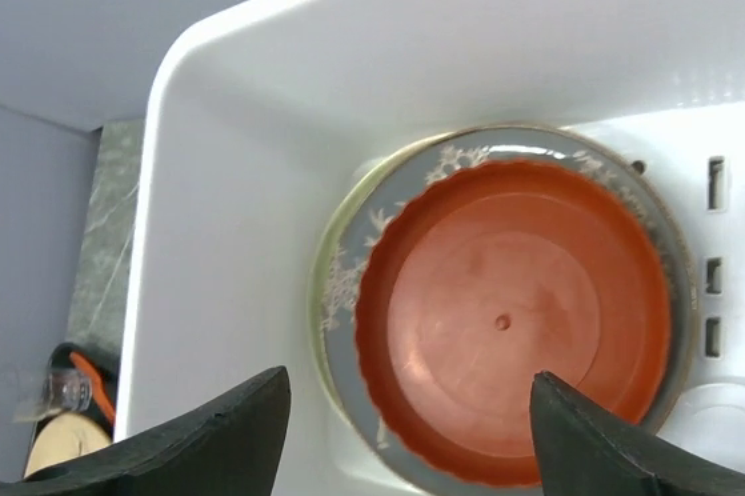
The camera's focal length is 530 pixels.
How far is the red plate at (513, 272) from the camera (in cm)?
28.7
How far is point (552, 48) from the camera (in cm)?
24.8
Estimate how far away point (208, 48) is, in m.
0.270
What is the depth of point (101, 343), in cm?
58.9
